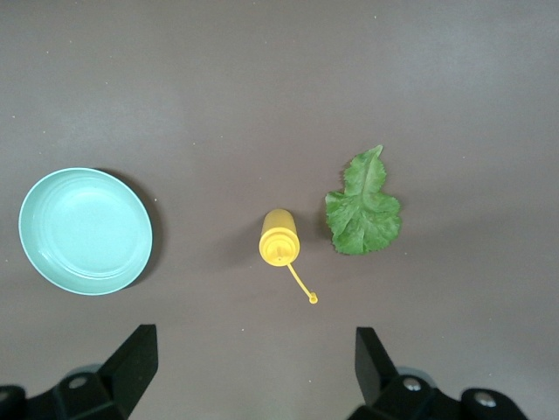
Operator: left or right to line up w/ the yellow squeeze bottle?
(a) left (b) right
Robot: b
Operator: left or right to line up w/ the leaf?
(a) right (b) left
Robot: a
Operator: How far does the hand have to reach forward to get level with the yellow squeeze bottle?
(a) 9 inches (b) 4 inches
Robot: a
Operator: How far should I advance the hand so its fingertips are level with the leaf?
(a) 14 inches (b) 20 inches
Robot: a
